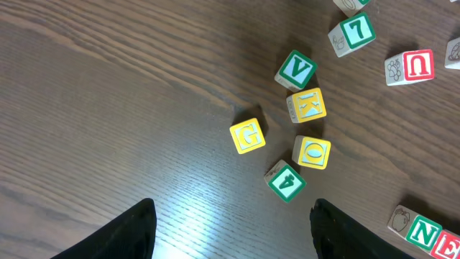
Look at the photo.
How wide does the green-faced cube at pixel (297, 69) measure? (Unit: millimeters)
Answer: My estimate is 31 mm.
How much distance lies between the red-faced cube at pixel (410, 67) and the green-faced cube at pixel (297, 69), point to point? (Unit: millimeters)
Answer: Around 114 mm.
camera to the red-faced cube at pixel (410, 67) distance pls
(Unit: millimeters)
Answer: The camera is 235 mm from the red-faced cube at pixel (410, 67).
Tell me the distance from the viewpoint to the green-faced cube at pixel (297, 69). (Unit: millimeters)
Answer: 237 mm from the camera.
